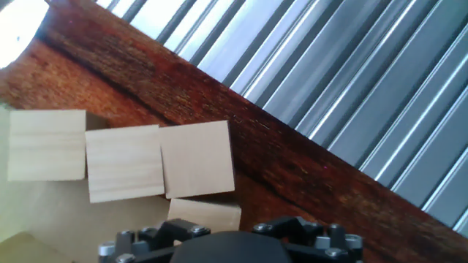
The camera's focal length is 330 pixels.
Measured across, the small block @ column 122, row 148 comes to 0.059 meters.
